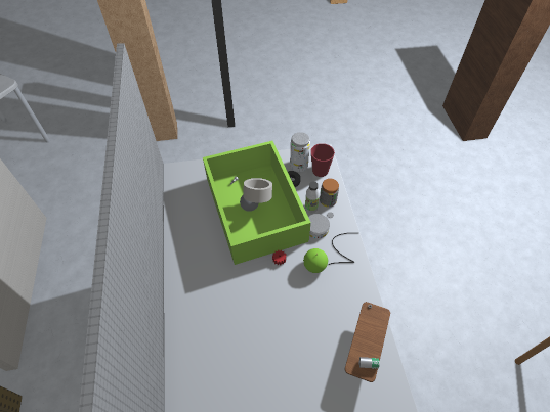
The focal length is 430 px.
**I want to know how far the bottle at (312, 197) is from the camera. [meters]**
about 1.44 metres

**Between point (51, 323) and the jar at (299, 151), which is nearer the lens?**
the jar at (299, 151)

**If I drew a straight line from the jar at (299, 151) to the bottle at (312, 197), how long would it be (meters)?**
about 0.19 metres

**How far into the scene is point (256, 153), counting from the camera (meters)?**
about 1.57 metres

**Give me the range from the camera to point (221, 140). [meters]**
about 2.80 metres

